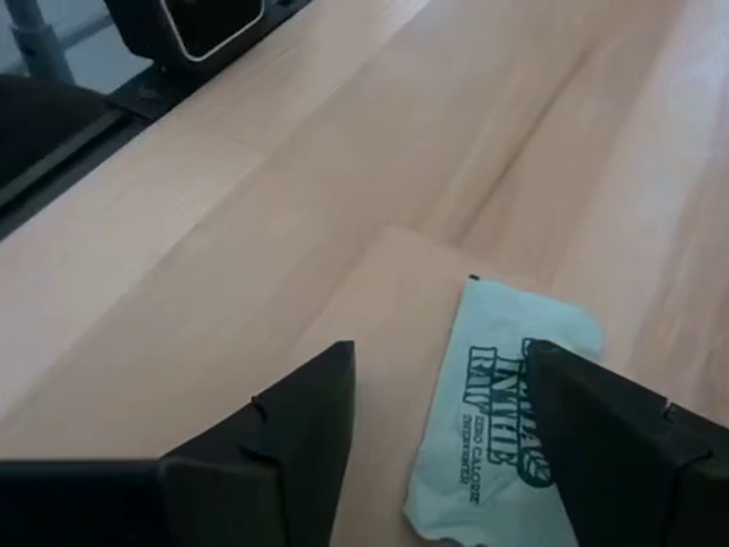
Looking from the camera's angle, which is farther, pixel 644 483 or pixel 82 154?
pixel 82 154

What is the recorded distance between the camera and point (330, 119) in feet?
0.494

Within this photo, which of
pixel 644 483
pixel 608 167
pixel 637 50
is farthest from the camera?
pixel 637 50

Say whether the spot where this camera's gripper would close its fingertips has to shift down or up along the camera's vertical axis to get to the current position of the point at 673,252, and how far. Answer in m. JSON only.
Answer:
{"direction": "up", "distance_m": 0.024}

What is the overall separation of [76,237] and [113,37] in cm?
7.9

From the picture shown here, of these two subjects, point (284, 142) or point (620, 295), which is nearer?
point (620, 295)

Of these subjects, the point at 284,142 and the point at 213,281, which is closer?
the point at 213,281

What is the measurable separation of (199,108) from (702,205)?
0.148 metres

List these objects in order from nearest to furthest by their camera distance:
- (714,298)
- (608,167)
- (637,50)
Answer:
(714,298) < (608,167) < (637,50)

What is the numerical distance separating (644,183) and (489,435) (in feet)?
0.274

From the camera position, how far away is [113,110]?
0.527 feet

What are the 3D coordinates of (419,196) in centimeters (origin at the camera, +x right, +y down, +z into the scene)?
(1.5, -2.1, 13.3)

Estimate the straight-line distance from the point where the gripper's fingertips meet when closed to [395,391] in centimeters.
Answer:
1.2

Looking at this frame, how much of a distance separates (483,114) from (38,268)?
0.129 m

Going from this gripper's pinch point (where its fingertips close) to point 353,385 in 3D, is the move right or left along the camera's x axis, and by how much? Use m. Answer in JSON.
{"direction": "left", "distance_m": 0.019}

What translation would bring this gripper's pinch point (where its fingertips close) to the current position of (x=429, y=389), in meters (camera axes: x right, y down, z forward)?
(-0.003, 0.006, -0.002)

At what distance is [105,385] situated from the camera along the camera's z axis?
0.370 ft

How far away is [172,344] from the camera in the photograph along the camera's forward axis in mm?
117

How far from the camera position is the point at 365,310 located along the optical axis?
4.60 inches

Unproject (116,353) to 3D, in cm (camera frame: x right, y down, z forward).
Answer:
(-5.7, 1.8, 11.7)

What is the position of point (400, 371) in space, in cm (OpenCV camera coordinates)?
(0.8, 2.2, 10.9)

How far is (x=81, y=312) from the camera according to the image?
0.123m

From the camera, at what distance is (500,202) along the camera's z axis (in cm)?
13.0

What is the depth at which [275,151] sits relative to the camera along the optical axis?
14.5 centimetres

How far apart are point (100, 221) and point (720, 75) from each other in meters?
0.192

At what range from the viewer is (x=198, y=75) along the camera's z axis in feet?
0.536

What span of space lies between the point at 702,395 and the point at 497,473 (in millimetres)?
48
